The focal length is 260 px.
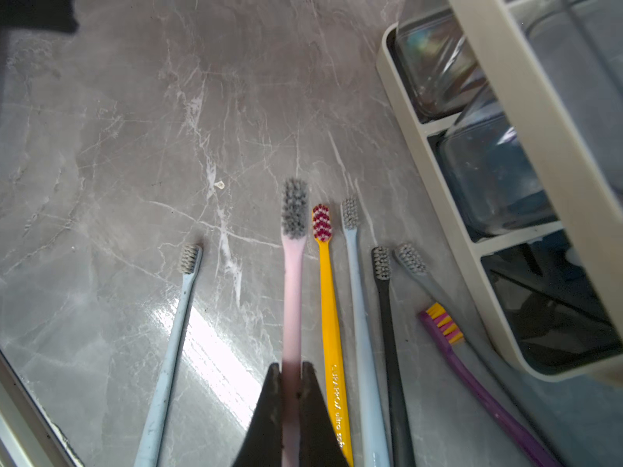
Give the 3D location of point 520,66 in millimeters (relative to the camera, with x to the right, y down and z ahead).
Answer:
(74, -55, 98)

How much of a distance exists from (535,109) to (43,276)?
0.312 metres

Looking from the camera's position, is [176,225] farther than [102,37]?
No

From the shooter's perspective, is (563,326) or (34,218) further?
(34,218)

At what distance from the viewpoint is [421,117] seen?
179 mm

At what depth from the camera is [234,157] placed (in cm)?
19.9

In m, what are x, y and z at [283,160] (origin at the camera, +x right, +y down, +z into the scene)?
(-0.022, -0.052, 0.197)

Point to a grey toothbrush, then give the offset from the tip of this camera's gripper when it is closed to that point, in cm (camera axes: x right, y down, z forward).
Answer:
[420, 274], offset (7.7, -2.4, 8.0)

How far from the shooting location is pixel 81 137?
0.679 ft

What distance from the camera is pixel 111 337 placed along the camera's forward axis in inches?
7.13

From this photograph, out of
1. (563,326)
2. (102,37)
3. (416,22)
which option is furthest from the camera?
(102,37)

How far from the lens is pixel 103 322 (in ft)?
0.601

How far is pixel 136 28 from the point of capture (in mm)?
222

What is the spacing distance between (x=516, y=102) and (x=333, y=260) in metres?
0.119

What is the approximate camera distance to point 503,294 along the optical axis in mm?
163

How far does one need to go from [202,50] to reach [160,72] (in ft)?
0.134

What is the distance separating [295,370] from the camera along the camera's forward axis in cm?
8.7

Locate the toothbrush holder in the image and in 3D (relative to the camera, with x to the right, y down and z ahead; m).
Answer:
[491, 247], at (0.106, 0.007, 0.164)

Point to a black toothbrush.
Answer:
[390, 343]

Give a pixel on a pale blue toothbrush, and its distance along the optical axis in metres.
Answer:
(359,323), 0.172 metres

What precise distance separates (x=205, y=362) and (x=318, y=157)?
0.157 meters

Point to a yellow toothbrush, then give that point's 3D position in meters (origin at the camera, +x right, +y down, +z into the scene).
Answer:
[329, 316], at (0.011, 0.050, 0.173)

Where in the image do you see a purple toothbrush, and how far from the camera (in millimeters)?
[475, 386], 164 millimeters
